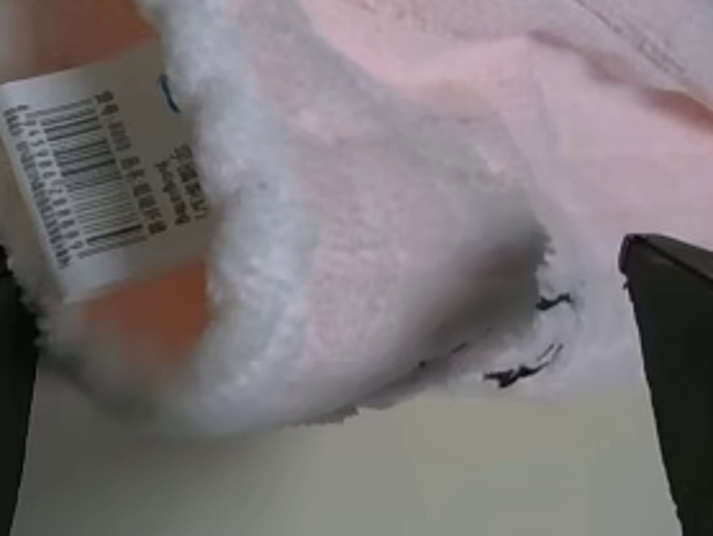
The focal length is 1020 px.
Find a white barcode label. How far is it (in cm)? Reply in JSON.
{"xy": [96, 167], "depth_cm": 11.4}
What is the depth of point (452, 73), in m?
0.17
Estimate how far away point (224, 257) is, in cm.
10.1
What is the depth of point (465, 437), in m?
0.20
